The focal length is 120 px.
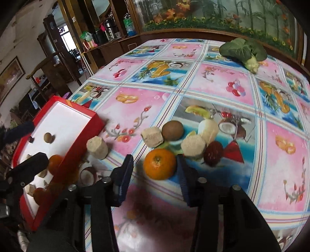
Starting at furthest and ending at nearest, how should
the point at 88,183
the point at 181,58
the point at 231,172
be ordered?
the point at 181,58, the point at 88,183, the point at 231,172

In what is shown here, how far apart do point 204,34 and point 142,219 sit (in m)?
1.226

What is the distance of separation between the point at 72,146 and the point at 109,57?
5.325 ft

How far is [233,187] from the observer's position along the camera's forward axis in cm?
6.1

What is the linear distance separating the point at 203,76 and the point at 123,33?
4.682 feet

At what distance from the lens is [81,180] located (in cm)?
13.2

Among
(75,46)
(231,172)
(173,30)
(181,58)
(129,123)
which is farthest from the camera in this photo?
(75,46)

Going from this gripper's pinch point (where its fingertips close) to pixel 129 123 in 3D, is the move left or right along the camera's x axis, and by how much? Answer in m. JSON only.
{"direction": "left", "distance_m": 0.038}

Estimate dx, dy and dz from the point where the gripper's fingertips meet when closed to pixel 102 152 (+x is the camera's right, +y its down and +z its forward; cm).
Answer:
(-6.5, -0.6, 1.0)

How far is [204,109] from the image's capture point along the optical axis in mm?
160

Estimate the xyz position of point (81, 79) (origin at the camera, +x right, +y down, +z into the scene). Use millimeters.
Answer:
(-1983, -1326, 2648)

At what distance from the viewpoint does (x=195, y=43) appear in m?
0.331

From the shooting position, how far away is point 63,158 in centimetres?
12.3

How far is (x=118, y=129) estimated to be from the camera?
17.3cm

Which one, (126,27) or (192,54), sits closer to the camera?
(192,54)

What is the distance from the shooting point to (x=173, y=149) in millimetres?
135

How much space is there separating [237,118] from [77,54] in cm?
425.8

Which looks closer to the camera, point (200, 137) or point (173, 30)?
point (200, 137)

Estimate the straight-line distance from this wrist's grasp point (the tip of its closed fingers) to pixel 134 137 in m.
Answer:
0.045

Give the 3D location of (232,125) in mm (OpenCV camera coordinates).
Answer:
(104, -4, 134)

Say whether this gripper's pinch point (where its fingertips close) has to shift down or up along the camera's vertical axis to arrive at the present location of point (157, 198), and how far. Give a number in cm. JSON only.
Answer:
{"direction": "down", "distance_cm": 3.5}

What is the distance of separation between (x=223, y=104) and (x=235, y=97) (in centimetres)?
3.4

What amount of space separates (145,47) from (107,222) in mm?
530

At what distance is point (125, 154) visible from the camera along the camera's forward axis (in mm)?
145

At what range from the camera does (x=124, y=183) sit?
0.079 m

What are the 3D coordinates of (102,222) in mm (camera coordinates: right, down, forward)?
(-25, 46, 40)

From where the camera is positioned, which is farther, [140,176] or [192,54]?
[192,54]
